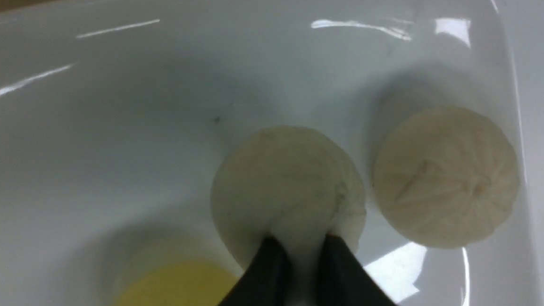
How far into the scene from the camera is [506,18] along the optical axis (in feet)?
0.61

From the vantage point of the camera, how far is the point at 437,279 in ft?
0.61

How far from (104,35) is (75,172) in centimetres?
4.7

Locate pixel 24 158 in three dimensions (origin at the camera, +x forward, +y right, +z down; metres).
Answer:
(0.143, -0.082, 0.002)

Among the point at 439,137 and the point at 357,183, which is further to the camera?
the point at 357,183

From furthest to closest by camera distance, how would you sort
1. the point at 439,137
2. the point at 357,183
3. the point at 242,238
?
1. the point at 357,183
2. the point at 439,137
3. the point at 242,238

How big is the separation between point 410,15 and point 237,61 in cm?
6.8

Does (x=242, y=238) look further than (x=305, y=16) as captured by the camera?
No

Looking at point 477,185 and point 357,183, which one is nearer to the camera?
point 477,185

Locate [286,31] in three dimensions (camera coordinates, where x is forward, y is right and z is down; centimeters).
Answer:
(15.7, 0.5, -4.5)

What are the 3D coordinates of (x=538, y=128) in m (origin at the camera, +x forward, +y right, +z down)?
(0.197, 0.125, -0.011)

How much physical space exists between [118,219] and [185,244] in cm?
2.5

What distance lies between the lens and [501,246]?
0.650 ft

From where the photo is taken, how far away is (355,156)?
0.564 ft

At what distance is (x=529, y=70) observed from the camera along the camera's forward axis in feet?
0.63

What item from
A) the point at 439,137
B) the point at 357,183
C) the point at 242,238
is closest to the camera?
the point at 242,238

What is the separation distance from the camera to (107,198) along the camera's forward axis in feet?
0.50

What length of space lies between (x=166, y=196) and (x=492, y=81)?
0.487 ft

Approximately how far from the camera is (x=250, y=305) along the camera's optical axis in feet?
0.27

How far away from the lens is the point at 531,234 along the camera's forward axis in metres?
0.20

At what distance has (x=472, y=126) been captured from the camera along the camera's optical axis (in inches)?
5.71

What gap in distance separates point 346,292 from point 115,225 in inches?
3.84

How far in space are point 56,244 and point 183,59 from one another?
0.08 metres
